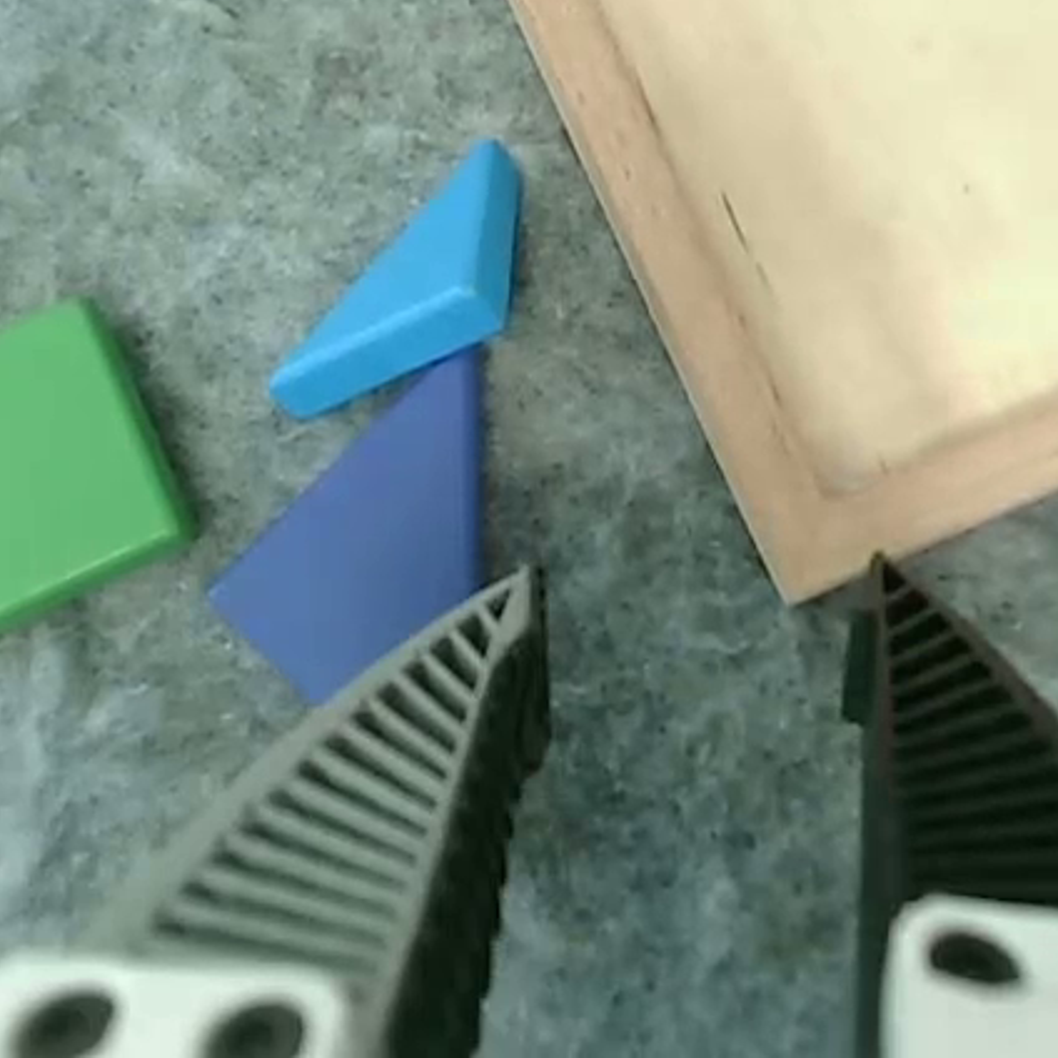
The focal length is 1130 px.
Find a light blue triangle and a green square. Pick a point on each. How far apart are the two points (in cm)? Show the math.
Light blue triangle: at (407, 298), depth: about 15.2 cm
Green square: at (18, 475), depth: about 14.5 cm
Difference in the image plane: about 5.3 cm
Depth difference = 15.2 - 14.5 = 0.7 cm
Straight-line distance = sqrt(difference in the image plane^2 + depth difference^2) = sqrt(5.3^2 + 0.7^2) = 5.3 cm
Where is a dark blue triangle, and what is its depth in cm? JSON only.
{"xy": [370, 537], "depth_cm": 14.9}
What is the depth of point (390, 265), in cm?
15.7
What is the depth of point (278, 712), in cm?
15.2
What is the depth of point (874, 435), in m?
0.17
